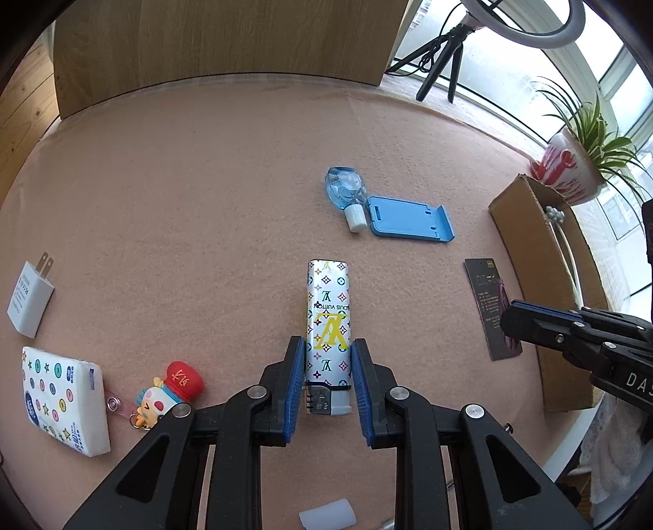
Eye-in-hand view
(1) Say the depth of point [269, 261].
[1] 0.10 m
[2] 0.24 m
[3] 0.16 m
Solution: [3] 0.16 m
(2) Say the depth of point [521, 392].
[1] 0.16 m
[2] 0.08 m
[3] 0.05 m
[4] 0.11 m
Solution: [1] 0.16 m
(3) Say the depth of point [323, 301].
[1] 0.41 m
[2] 0.13 m
[3] 0.23 m
[4] 0.07 m
Solution: [2] 0.13 m
(4) Say the depth of point [315, 140].
[1] 0.21 m
[2] 0.05 m
[3] 0.10 m
Solution: [1] 0.21 m
